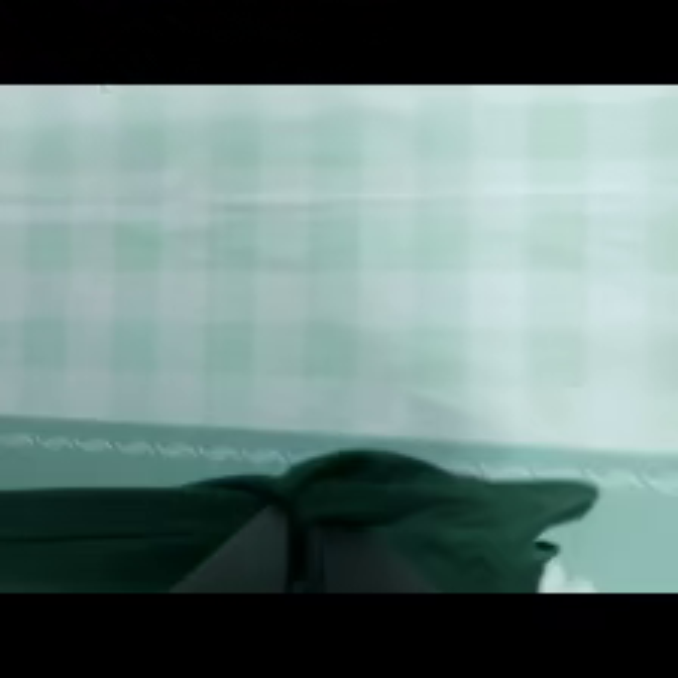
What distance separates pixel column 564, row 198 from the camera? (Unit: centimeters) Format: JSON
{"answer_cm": 50.3}
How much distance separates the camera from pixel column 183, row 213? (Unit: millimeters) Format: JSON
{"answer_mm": 556}
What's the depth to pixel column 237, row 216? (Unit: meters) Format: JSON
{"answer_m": 0.548}
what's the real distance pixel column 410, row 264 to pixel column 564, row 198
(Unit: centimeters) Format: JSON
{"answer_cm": 11.9}
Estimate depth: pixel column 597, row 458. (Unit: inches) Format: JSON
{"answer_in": 19.1}
